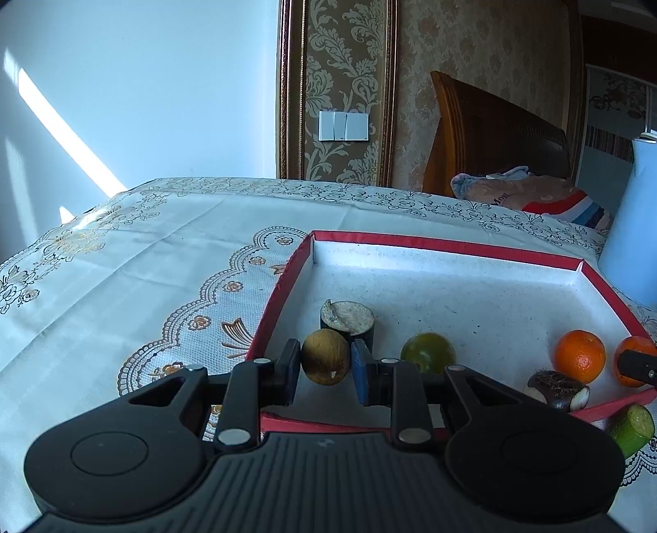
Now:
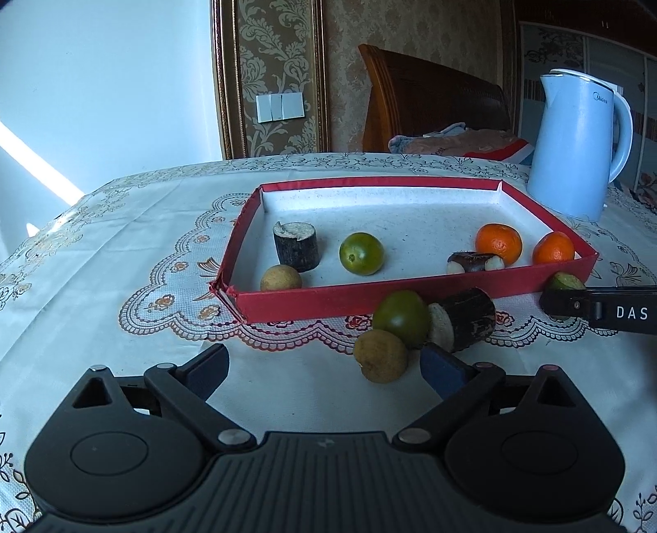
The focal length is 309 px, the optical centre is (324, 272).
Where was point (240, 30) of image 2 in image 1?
[309, 39]
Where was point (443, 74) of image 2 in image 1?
[511, 112]
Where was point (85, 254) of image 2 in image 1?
[101, 272]
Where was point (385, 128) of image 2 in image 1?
[450, 164]
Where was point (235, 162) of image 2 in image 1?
[288, 183]
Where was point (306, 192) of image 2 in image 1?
[366, 247]
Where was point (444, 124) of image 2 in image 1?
[507, 166]
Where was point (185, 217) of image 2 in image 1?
[220, 249]
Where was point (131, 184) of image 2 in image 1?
[171, 189]
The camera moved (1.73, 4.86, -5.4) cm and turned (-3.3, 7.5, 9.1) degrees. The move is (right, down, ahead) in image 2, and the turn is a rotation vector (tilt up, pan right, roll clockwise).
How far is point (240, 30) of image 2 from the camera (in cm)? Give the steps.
Match in image 1: (309, 39)
Lens distortion: too large to triangulate
Depth ≈ 66.6 cm
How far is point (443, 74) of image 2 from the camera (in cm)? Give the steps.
Match in image 1: (511, 112)
Lens distortion: too large to triangulate
Depth ≈ 134.6 cm
